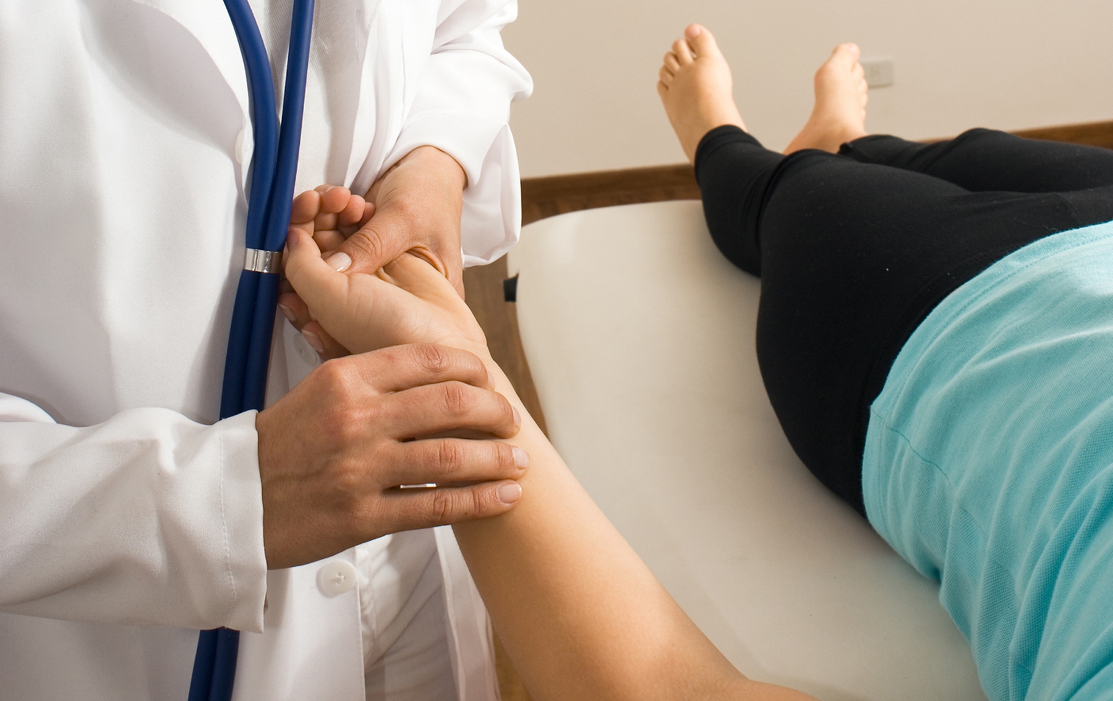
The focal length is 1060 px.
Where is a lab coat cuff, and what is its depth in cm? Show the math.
Location: (244, 523)
Endpoints: (239, 414), (248, 630)
Span in the image = √((248 − 239)² + (630 − 414)²) = 216 px
Real span ≈ 13.5 cm
Distance = focal length × real span ÷ span in the image = 1060 × 13.5 ÷ 216 = 66.2 cm
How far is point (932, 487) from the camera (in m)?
0.792
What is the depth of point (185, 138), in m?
0.688
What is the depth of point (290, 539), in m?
0.674
